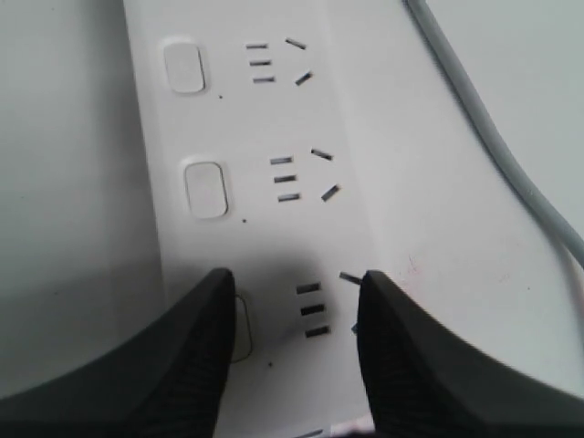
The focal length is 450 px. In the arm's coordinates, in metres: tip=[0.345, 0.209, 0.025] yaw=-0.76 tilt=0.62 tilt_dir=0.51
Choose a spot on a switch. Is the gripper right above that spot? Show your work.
Switch: pixel (242, 331)
Spot straight below the gripper: (285, 323)
Offset right in the image: about -0.013 m
Offset up in the image: about -0.003 m
Image right, in the arm's axes = (cos(yaw), sin(yaw)) = (cos(-0.76), sin(-0.76)) = (0.725, -0.689)
Image up, in the arm's axes = (-sin(yaw), cos(yaw)) = (0.689, 0.725)
Move = offset right * image right + offset up * image up = -0.013 * (0.725, -0.689) + (-0.003) * (0.689, 0.725) = (-0.011, 0.007) m
Goal = tip + move = (0.345, 0.209) + (-0.011, 0.007) = (0.334, 0.216) m
Length of the move = sqrt((-0.011)^2 + 0.007^2) = 0.013 m
Lined up (within 0.02 m)? 0.013 < 0.02, so yes
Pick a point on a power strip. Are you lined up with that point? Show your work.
Power strip: pixel (275, 229)
Spot straight below the gripper: (285, 323)
Offset right in the image: about -0.004 m
Offset up in the image: about 0.028 m
Image right, in the arm's axes = (cos(yaw), sin(yaw)) = (cos(-0.76), sin(-0.76)) = (0.725, -0.689)
Image up, in the arm's axes = (-sin(yaw), cos(yaw)) = (0.689, 0.725)
Move = offset right * image right + offset up * image up = -0.004 * (0.725, -0.689) + 0.028 * (0.689, 0.725) = (0.016, 0.023) m
Goal = tip + move = (0.345, 0.209) + (0.016, 0.023) = (0.361, 0.232) m
Length of the move = sqrt(0.016^2 + 0.023^2) = 0.028 m
Lined up (within 0.02 m)? 0.028 >= 0.02, so no
